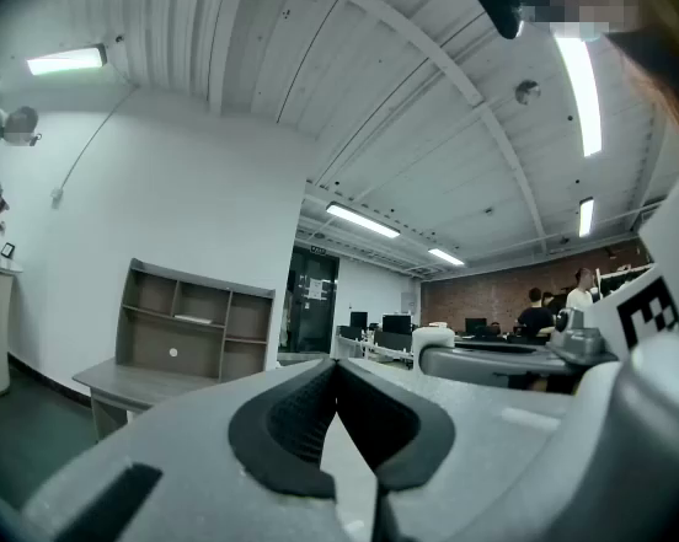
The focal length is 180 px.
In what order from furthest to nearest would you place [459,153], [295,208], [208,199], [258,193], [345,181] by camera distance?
[345,181], [459,153], [295,208], [258,193], [208,199]

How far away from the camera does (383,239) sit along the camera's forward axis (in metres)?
3.890

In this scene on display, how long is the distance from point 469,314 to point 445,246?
7.233 ft

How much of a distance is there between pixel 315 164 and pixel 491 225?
10.690ft

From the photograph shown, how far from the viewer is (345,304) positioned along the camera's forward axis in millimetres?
4663

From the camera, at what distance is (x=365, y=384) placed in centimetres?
8.2

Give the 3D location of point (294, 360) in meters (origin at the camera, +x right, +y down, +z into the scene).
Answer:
(-0.999, 2.018, 3.856)

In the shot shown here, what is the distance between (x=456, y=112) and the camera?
1.197 m

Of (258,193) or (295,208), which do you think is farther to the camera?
(295,208)

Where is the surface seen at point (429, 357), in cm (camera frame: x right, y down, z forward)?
(6.7, 6.4, 12.4)

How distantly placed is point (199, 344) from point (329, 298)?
3.836 metres

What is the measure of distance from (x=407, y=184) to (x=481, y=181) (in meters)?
1.002

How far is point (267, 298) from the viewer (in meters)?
1.086

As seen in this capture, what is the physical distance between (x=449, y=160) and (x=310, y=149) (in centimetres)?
155.9

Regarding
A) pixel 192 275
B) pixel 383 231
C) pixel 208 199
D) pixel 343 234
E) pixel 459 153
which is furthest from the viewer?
pixel 343 234

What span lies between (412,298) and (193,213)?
5812 mm

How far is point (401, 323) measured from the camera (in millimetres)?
2782

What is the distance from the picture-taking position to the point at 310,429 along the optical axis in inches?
3.03

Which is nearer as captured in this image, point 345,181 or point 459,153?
point 459,153

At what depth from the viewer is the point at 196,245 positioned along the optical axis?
1004 mm

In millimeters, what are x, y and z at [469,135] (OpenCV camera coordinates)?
(1317, -1363, 1401)

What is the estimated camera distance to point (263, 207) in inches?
50.63

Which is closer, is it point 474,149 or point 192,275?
point 192,275
